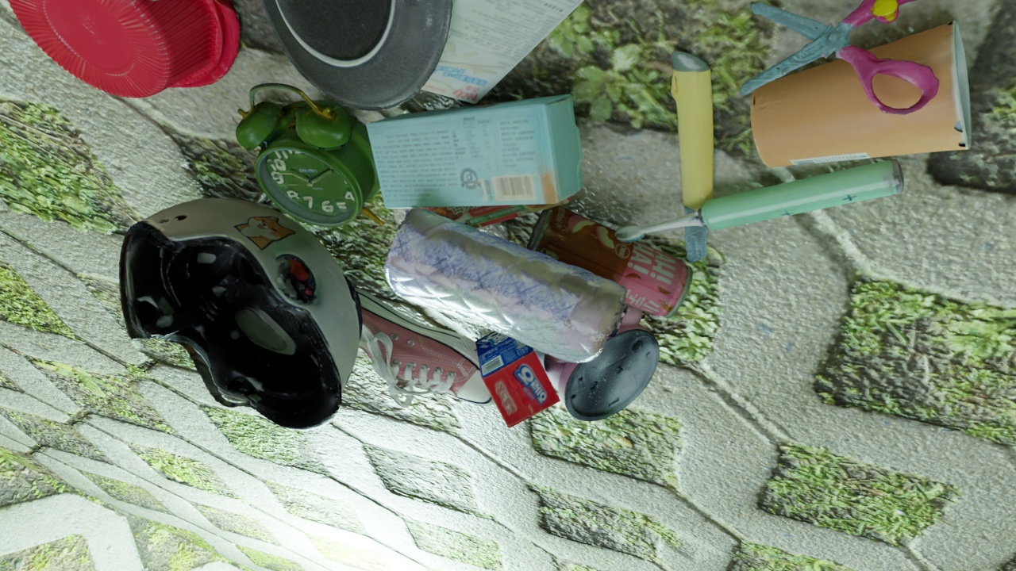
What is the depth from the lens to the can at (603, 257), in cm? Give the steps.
Edge pixels: (534, 227), (684, 296)
Physical size parallel to the image plane ≈ 15.3 cm
Apparent size = √((684 - 534)² + (296 - 227)²) = 165 px
Focal length ≈ 730 px
Distance = focal length · physical size / apparent size = 730 · 15.3 / 165 = 67.7 cm
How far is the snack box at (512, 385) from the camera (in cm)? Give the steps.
Edge pixels: (493, 332), (534, 415)
Physical size parallel to the image plane ≈ 9.5 cm
Apparent size = √((534 - 493)² + (415 - 332)²) = 93 px
Distance = focal length · physical size / apparent size = 730 · 9.5 / 93 = 74.6 cm
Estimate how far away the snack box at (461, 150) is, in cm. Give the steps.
Edge pixels: (375, 169), (580, 143)
Physical size parallel to the image plane ≈ 16.7 cm
Apparent size = √((580 - 375)² + (169 - 143)²) = 207 px
Distance = focal length · physical size / apparent size = 730 · 16.7 / 207 = 58.9 cm
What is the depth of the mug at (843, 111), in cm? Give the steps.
Edge pixels: (749, 107), (968, 86)
Physical size parallel to the image plane ≈ 14.5 cm
Apparent size = √((968 - 749)² + (107 - 86)²) = 220 px
Distance = focal length · physical size / apparent size = 730 · 14.5 / 220 = 48.1 cm
